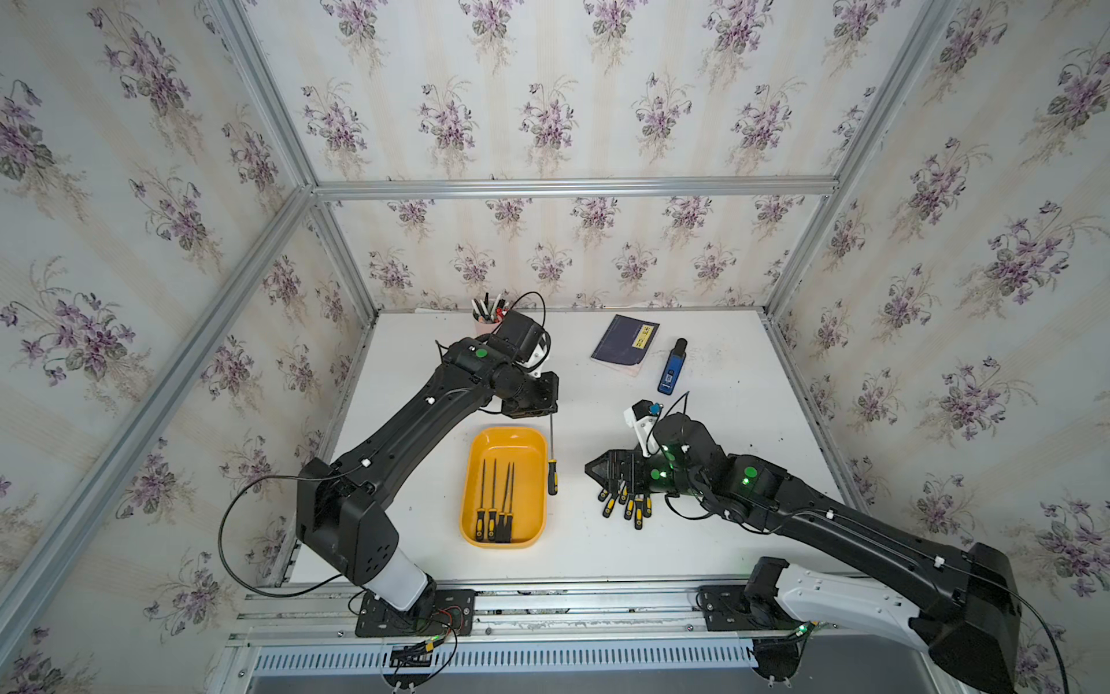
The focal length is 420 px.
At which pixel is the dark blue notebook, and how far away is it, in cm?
(623, 349), 112.4 cm
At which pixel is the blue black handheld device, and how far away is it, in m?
(667, 383), 1.035 m
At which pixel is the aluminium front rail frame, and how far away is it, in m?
(588, 641), 0.727 m
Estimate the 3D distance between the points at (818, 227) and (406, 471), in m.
1.08
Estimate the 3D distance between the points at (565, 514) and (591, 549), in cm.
8.5
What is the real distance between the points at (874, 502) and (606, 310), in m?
0.79
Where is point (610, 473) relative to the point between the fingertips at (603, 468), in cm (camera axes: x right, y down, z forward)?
0.1, -2.1, -9.9
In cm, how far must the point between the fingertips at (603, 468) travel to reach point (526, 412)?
17.5
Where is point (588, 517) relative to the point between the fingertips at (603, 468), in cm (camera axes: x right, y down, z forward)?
-1.7, 13.2, 11.5
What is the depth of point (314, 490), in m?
0.42
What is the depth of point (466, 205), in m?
1.02
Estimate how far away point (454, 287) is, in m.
1.20
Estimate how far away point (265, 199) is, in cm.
83.1
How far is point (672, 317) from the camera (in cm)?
124.0
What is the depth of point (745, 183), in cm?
98.6
